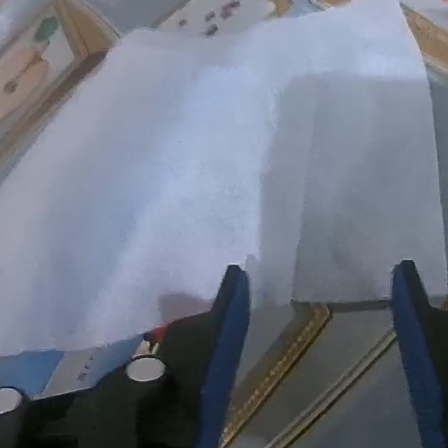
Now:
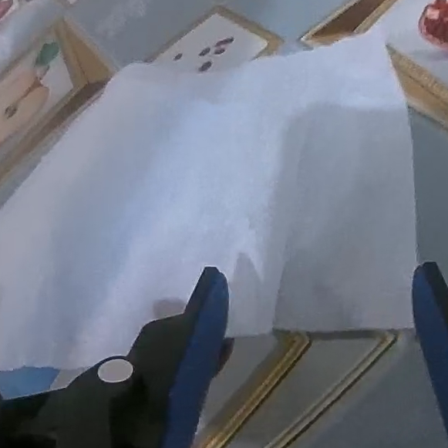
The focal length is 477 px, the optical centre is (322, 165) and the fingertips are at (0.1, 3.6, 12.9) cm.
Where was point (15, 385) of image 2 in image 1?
[20, 373]
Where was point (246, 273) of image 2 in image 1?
[261, 243]
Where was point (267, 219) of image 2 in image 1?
[281, 186]
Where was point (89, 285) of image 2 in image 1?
[95, 263]
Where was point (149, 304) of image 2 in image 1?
[156, 279]
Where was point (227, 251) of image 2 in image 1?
[240, 221]
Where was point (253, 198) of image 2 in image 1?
[266, 164]
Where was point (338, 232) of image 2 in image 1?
[357, 196]
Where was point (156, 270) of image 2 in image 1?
[164, 243]
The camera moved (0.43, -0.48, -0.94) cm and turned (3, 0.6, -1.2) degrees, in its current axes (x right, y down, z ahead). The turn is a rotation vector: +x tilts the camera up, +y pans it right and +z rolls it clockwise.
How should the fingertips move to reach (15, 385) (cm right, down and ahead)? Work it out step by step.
In image 1: (20, 373)
Lens distortion: too large to triangulate
Depth by eye ~ 12.5 cm
Right of the camera ~ -10.5 cm
Down from the camera ~ 7.5 cm
Offset = (right, down, depth) - fingertips = (-10.5, 7.5, 12.5) - (0.1, 3.6, 12.9) = (-10.6, 3.9, -0.4) cm
If I closed now, would that point be between the fingertips? no
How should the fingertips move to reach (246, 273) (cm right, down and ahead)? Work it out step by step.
In image 1: (261, 243)
Lens distortion: small
Corrected for the turn = (261, 243) rotated by (-3, -0.6, 1.2) degrees = (253, 268)
Parallax in x = 253 - 246 = 7 px, too small to triangulate
Depth by eye ~ 16.0 cm
Right of the camera = (x - centre x) * depth / focal length = (246 - 322) * 16.0 / 477 = -2.5 cm
Down from the camera = (y - centre y) * depth / focal length = (273 - 165) * 16.0 / 477 = 3.6 cm
Offset = (right, down, depth) - fingertips = (-2.5, 3.6, 16.0) - (0.1, 3.6, 12.9) = (-2.6, 0.0, 3.1) cm
If I closed now, would that point be between the fingertips? no
